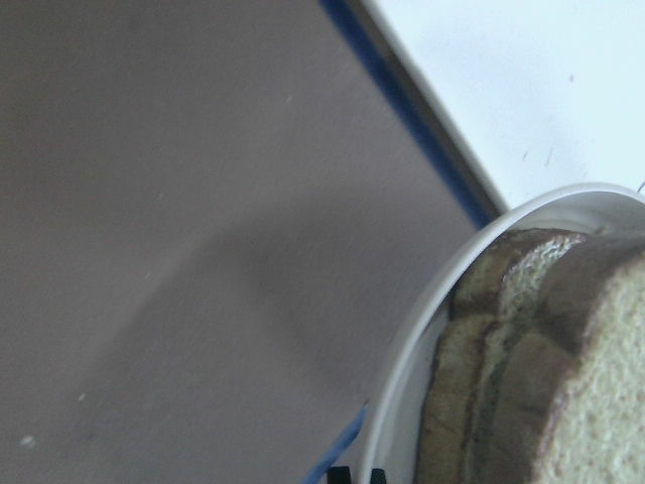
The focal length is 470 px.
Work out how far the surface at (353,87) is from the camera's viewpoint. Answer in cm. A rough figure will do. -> 20 centimetres
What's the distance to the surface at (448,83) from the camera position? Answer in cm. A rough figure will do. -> 22 centimetres
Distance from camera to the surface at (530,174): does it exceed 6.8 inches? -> yes
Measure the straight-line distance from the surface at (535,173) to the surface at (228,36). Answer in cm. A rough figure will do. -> 17 centimetres
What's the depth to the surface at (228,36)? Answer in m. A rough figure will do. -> 0.18 metres
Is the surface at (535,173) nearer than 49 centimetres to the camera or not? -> yes
